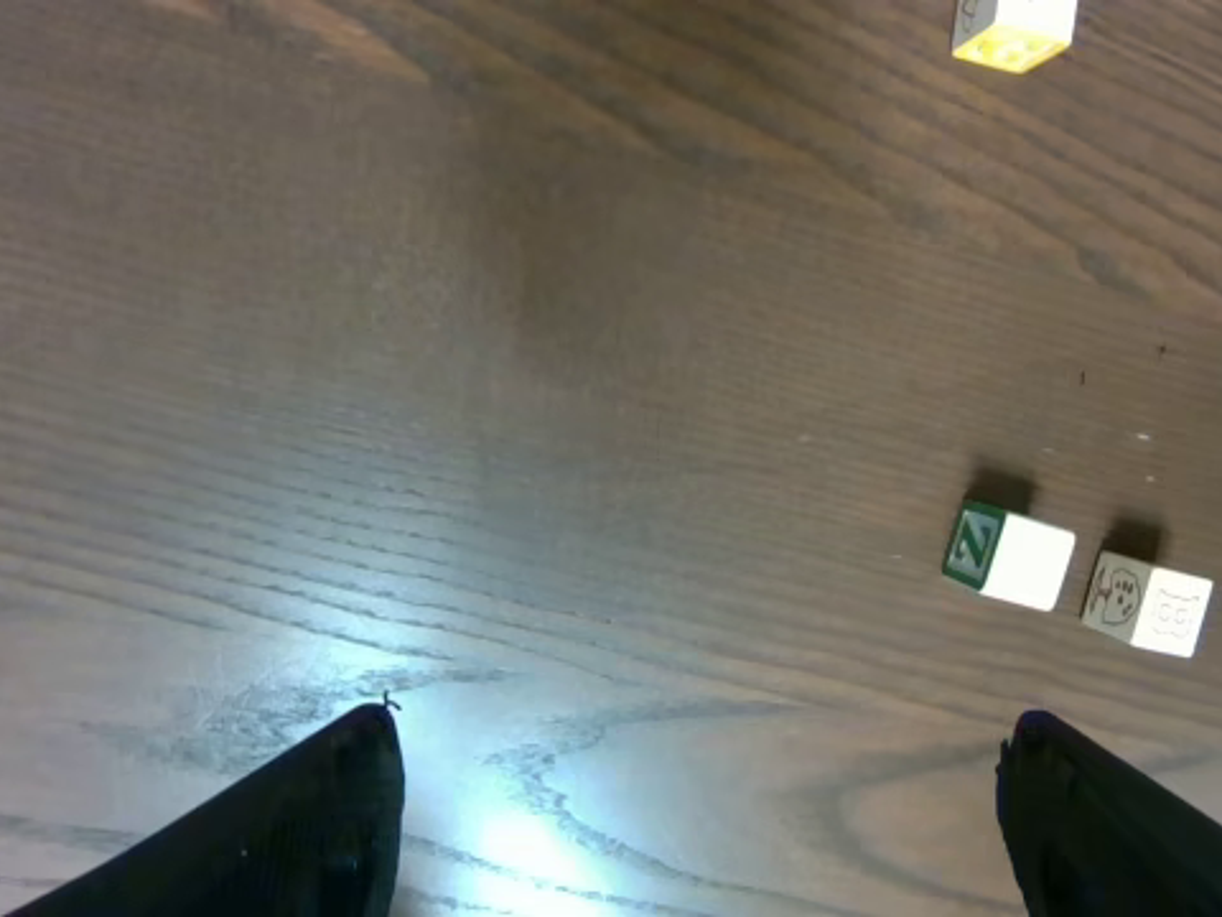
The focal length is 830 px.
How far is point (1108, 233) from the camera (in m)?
0.319
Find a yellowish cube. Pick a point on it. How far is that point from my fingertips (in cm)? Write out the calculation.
Where the fingertips would meet: pixel (696, 753), depth ≈ 9.5 cm
Yellowish cube: pixel (1034, 39), depth ≈ 27.6 cm
Ahead = object depth − fingertip depth = 27.6 − 9.5 = 18.1 cm
Right of the fingertips ≈ 11.2 cm
Down from the fingertips ≈ -17.5 cm
Total distance = √(ahead² + right² + down²) = √(18.1² + 11.2² + (-17.5)²) = 27.6 cm
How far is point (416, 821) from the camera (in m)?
0.279
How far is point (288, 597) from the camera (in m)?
0.262
